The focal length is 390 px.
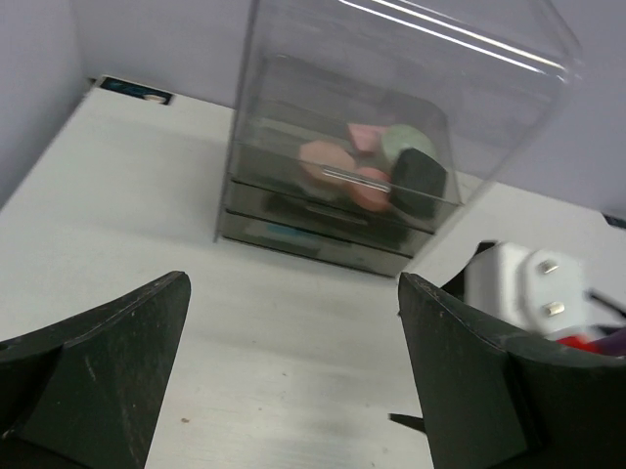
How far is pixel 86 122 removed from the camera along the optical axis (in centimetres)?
54.6

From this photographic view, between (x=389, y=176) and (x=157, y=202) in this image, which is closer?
(x=389, y=176)

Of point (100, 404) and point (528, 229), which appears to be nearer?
point (100, 404)

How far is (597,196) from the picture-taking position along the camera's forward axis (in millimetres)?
795

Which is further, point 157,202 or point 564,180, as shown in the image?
point 564,180

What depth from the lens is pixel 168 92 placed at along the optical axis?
65.7 cm

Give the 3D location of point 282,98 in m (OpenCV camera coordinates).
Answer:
(-0.026, -0.155, 0.424)

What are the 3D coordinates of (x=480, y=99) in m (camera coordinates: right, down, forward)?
(0.189, -0.150, 0.411)

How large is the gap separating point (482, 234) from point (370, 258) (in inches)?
10.32

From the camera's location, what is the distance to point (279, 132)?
1.353ft

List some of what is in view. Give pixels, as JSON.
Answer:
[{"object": "clear box", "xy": [293, 97]}]

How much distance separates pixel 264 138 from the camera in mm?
389

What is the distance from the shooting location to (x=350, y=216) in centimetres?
42.4

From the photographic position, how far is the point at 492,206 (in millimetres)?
688

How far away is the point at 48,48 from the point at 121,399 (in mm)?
622

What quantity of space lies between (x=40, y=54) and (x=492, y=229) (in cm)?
73.2

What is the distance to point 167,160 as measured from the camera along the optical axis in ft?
1.777
